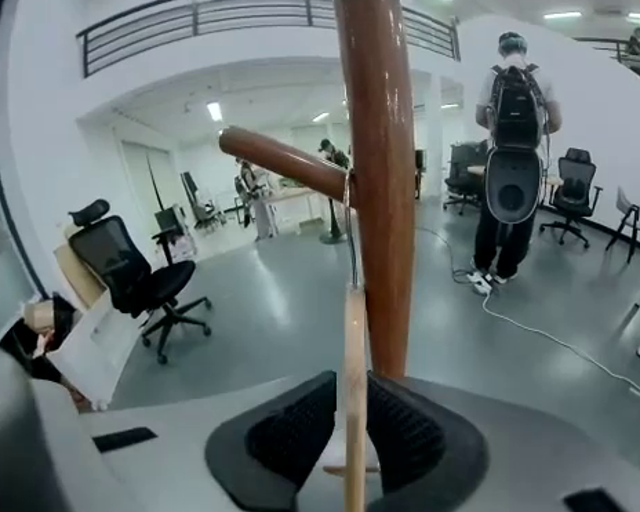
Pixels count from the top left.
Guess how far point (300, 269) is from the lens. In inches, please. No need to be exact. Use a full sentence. The distance from the camera to point (300, 269) is 94 inches.
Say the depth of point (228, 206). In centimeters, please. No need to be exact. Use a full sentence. Seen from the camera, point (228, 206) lies at a depth of 733 centimeters.
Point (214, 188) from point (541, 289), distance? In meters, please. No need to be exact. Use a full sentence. The 3D distance between point (214, 188) and point (541, 289) comes to 8.47 meters.
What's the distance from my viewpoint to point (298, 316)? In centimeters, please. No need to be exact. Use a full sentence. From the viewpoint of this photo, point (298, 316) is 167 centimeters away.
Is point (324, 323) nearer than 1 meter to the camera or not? nope
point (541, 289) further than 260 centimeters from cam nope
